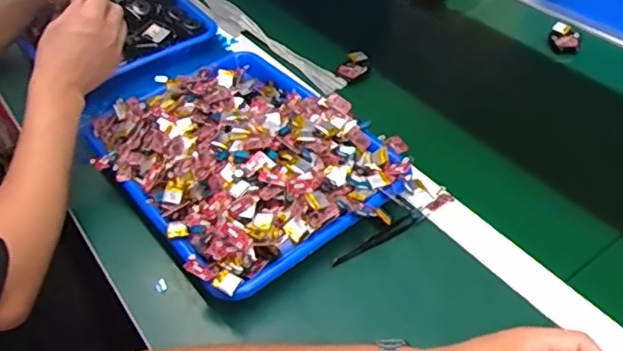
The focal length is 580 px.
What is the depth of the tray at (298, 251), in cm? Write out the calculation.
Edge pixels: (157, 61), (301, 262)
Physical size ≈ 28.0 cm
Size in pixels = sqrt((301 - 157)^2 + (262 - 61)^2) = 247 px
Depth = focal length * physical size / size in pixels = 580 * 28.0 / 247 = 65.7 cm
